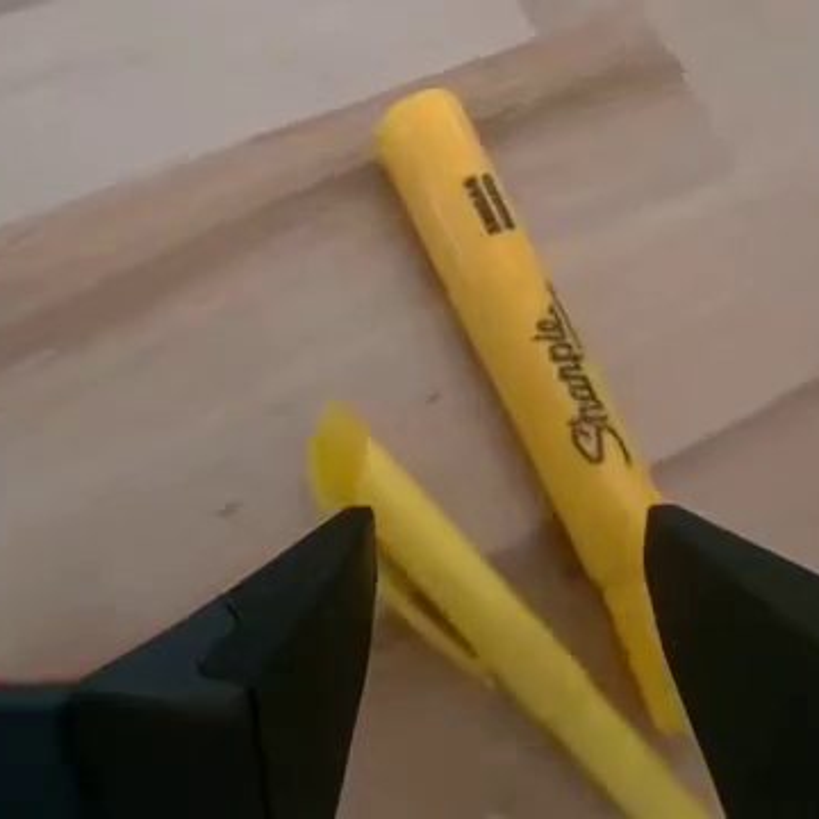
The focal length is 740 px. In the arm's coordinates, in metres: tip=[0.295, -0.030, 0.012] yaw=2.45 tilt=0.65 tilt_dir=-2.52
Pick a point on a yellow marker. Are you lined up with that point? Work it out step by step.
Yellow marker: at (431, 151)
Spot straight below the gripper: (493, 554)
Offset right in the image ≈ -0.013 m
Offset up in the image ≈ 0.070 m
Image right, in the arm's axes = (cos(yaw), sin(yaw)) = (cos(2.45), sin(2.45)) = (-0.770, 0.638)
Image up, in the arm's axes = (-sin(yaw), cos(yaw)) = (-0.638, -0.770)
Move = offset right × image right + offset up × image up = -0.013 × (-0.770, 0.638) + 0.070 × (-0.638, -0.770) = (-0.035, -0.062) m
New position = tip + move = (0.295, -0.030) + (-0.035, -0.062) = (0.260, -0.092) m
Distance to move = √((-0.035)² + (-0.062)²) = 0.071 m
Lined up (within 0.02 m)? 0.071 ≥ 0.02, so no
